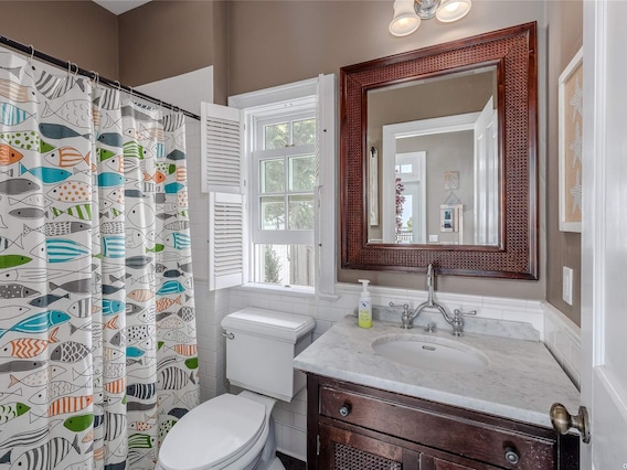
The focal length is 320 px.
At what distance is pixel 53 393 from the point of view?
3.95 feet

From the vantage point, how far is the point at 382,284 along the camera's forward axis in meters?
1.58

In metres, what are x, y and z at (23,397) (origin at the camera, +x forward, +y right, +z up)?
(1.11, -1.04, -0.58)

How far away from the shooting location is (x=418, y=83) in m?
1.49

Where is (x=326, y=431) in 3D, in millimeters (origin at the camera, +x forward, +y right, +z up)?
(1107, 44, -690)

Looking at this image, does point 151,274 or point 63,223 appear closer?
point 63,223

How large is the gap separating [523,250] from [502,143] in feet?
1.48

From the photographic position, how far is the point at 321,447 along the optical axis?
3.65 ft

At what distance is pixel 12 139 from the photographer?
109 cm

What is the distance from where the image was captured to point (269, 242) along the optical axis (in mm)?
2012

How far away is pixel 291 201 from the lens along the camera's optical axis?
77.1 inches

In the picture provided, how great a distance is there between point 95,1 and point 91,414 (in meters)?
2.45

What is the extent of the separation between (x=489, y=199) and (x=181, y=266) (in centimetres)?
155

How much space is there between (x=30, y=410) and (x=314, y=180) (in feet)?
5.22

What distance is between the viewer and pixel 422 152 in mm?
1483

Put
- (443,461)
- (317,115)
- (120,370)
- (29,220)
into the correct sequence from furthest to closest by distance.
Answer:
(317,115), (120,370), (29,220), (443,461)

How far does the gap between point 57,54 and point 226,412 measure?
223 cm

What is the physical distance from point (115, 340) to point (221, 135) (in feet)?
3.95

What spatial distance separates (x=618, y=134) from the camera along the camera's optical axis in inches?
19.4

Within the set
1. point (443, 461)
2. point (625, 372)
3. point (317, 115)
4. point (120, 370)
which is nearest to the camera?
point (625, 372)

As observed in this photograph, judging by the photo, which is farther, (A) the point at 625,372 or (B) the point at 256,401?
(B) the point at 256,401

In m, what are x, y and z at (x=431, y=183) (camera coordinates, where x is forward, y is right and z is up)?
(1.47, 0.54, 0.24)
